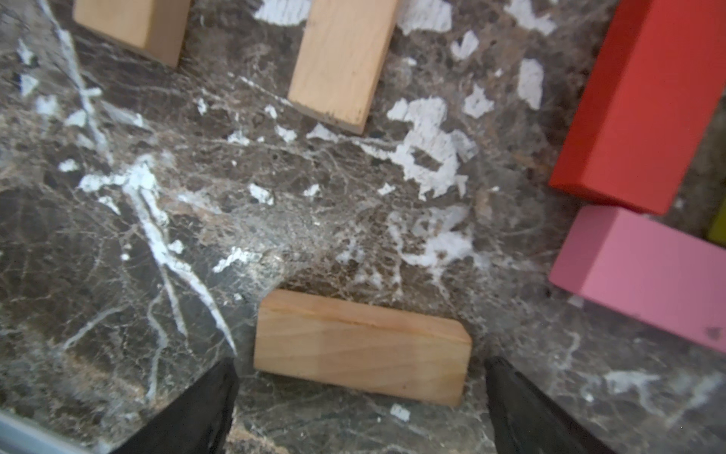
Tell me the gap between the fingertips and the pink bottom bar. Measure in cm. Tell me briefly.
The gap is 9.6 centimeters.
